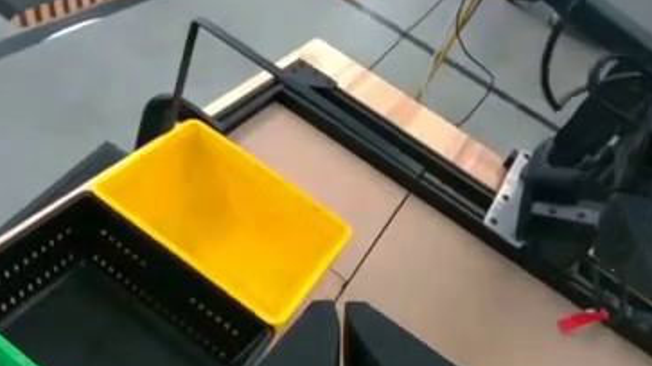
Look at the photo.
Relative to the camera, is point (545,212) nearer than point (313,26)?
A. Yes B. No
A
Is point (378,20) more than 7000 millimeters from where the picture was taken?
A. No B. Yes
A
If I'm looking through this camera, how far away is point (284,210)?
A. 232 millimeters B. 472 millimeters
B
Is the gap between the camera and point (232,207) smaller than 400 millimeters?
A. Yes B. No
B
